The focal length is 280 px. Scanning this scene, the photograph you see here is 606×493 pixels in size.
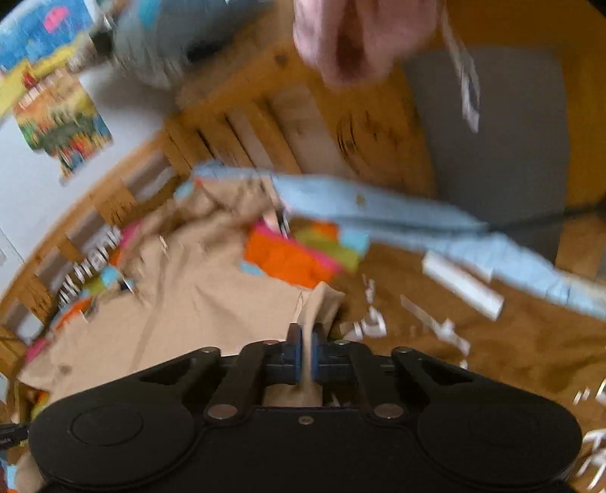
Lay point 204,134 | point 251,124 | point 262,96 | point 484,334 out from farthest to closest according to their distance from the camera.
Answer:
point 204,134 → point 251,124 → point 262,96 → point 484,334

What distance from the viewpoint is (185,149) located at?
0.79 metres

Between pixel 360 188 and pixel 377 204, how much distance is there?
0.05 metres

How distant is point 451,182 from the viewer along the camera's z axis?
0.24 metres

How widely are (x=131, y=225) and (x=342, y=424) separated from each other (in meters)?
0.76

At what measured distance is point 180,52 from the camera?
35.9 cm

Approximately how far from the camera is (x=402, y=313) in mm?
181

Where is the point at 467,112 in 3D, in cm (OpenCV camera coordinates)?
(13.0, -12.1, 17.8)

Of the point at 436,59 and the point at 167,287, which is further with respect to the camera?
the point at 167,287

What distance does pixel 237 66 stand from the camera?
0.40 meters

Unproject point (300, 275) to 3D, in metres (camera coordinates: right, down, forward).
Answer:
(-0.005, 0.012, 0.253)

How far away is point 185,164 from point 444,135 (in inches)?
32.01

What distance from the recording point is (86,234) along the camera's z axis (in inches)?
28.05

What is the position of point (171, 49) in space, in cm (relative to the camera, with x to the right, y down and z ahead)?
(-24.6, -38.6, 36.0)

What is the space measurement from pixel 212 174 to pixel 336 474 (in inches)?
30.33

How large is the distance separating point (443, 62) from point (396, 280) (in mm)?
178

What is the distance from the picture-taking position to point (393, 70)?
0.665ft

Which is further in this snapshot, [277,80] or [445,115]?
[277,80]

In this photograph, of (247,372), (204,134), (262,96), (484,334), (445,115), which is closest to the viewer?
(247,372)

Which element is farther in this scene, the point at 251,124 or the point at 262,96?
the point at 251,124

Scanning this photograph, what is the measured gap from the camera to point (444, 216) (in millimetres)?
246

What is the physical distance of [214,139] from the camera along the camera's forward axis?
68.1 centimetres

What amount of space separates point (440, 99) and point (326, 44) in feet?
0.34
